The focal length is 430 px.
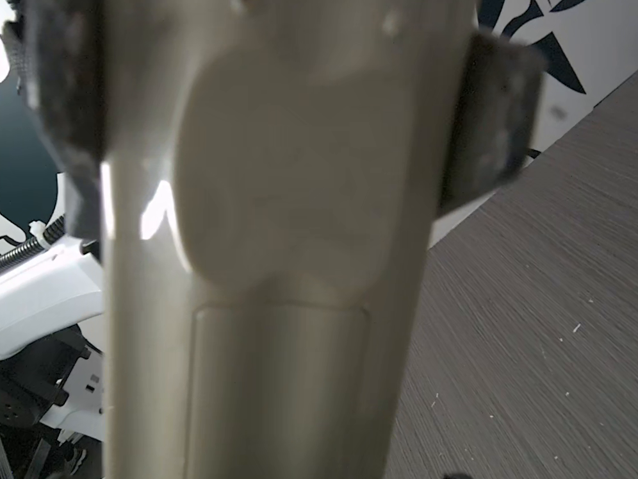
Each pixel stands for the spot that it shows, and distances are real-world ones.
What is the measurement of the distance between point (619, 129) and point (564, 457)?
0.405 meters

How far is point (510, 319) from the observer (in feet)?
1.759

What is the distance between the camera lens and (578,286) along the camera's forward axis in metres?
0.508

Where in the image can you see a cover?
[279,426]

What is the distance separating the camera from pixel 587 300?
49.2 cm

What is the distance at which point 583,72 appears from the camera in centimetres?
71.2

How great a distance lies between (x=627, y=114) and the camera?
0.620 m

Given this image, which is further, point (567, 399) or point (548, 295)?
point (548, 295)

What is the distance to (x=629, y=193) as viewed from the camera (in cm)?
54.3

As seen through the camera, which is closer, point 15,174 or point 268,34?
point 268,34

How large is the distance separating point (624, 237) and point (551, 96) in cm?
29.1

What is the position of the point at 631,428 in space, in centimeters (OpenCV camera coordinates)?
(25.6, 14.8, 39.7)

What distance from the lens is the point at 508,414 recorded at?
18.38 inches

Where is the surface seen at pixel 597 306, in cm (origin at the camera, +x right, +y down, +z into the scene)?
(27.7, 6.5, 48.0)

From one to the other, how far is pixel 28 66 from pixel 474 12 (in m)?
0.059

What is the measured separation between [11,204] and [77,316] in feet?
1.436

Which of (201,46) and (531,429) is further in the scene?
(531,429)

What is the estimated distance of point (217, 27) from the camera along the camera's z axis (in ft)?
0.165
